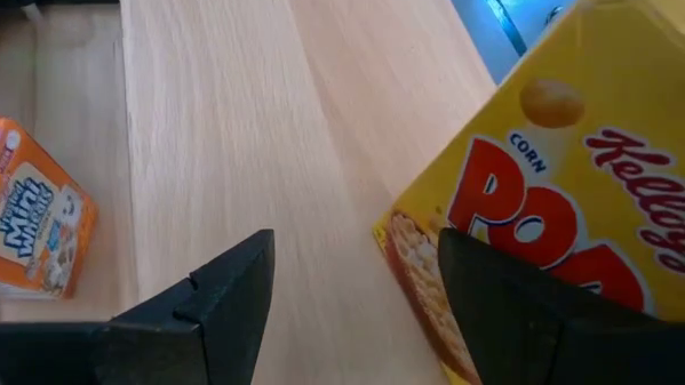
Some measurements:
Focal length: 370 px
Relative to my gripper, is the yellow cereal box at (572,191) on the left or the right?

right

